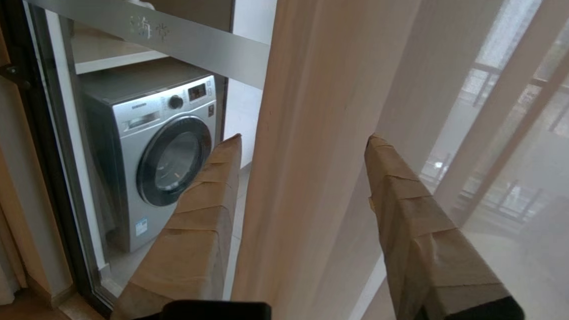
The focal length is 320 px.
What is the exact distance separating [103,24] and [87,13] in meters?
0.049

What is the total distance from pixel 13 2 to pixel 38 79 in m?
0.177

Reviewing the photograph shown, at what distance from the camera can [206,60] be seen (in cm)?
52.4

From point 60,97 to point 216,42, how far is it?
2.176 ft

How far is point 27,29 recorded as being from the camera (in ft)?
2.457

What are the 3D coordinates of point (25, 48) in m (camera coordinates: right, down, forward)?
(-0.635, -0.273, 0.776)

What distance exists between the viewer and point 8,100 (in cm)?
86.5

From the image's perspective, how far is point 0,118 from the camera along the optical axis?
0.862 metres

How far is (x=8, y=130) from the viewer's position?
891 mm

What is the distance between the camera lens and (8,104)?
0.866 m

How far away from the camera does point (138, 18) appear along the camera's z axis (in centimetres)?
56.6

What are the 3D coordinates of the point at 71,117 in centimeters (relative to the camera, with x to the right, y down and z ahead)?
(-65.0, -13.0, 96.8)

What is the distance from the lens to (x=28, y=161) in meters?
0.964
